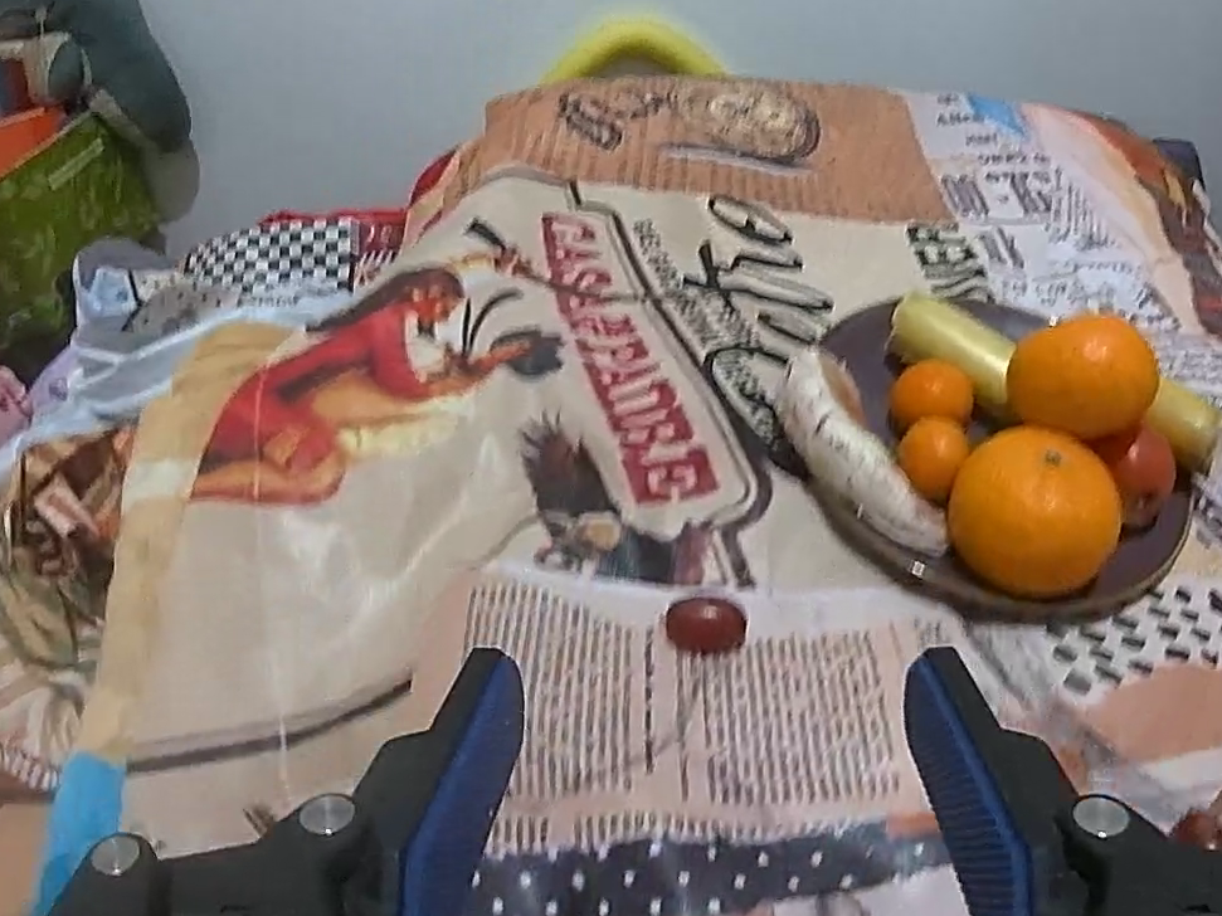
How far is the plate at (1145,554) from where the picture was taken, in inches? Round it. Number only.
12

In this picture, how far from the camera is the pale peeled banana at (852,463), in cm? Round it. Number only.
29

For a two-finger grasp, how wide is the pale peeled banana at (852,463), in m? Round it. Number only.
0.03

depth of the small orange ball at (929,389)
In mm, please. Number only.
330

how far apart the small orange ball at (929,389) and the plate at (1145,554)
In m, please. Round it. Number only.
0.12

